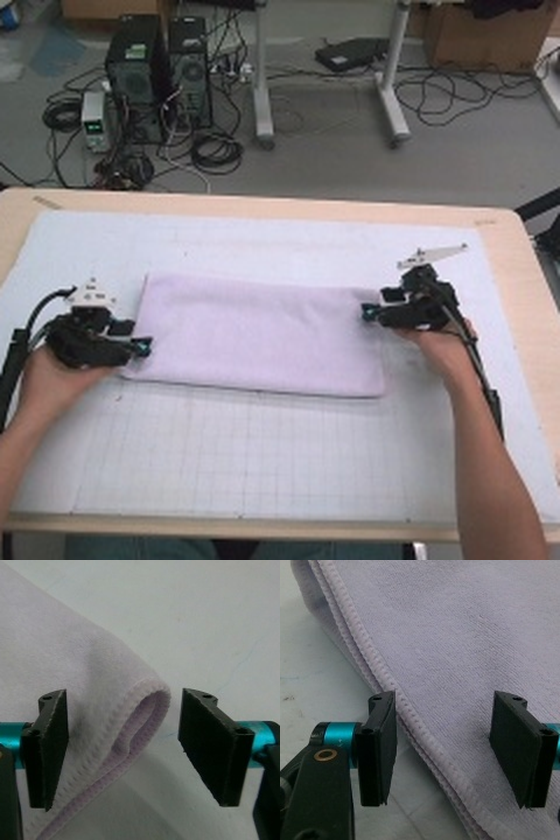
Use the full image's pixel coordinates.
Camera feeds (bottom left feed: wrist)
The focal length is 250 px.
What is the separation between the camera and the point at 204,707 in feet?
0.278

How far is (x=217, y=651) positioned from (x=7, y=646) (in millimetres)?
118

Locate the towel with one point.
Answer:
(142, 705)

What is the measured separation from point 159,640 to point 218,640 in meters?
0.033

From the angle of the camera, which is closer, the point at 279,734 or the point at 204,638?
the point at 279,734

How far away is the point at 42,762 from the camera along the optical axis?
0.066 m

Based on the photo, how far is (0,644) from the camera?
0.138 m

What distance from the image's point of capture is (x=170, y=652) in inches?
5.75

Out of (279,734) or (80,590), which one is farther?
(80,590)

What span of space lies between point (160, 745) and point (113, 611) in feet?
0.308

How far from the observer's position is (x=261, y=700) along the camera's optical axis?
13.5 cm

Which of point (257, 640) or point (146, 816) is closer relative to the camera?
point (146, 816)

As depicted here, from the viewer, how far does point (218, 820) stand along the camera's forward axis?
10.7cm

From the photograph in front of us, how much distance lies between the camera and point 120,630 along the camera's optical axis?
152mm

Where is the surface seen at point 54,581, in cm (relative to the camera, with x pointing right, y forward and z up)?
(-6.1, 17.3, 8.5)

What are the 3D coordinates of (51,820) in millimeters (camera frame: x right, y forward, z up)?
(-31, 85, -42)

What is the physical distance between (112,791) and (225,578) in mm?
155

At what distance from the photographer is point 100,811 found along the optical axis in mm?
105
